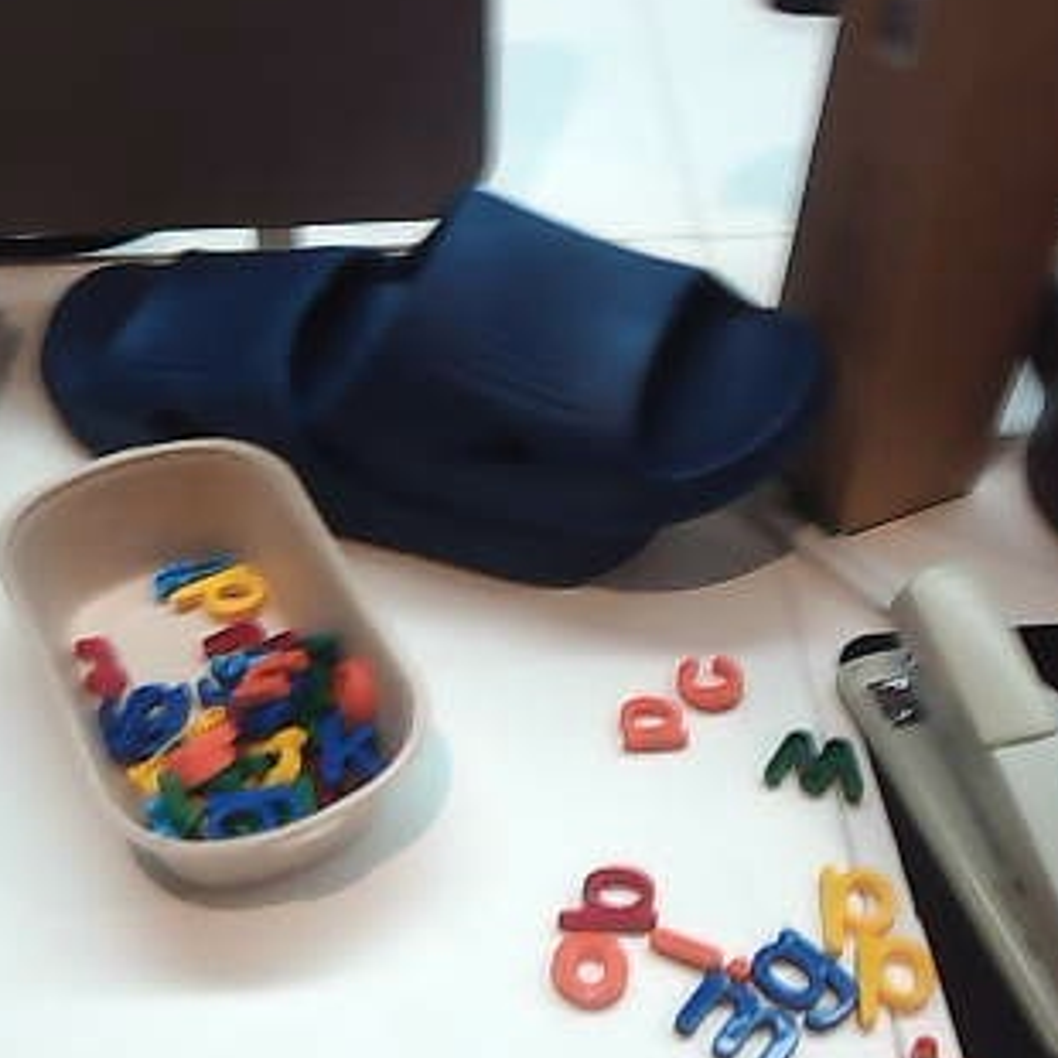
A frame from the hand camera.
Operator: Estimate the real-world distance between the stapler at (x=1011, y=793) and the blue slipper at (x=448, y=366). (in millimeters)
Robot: roughly 232 mm
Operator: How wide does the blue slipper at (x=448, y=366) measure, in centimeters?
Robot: roughly 13.7 cm
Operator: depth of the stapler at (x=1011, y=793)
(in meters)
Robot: roughly 0.468 m
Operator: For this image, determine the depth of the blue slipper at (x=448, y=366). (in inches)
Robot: roughly 21.3 in
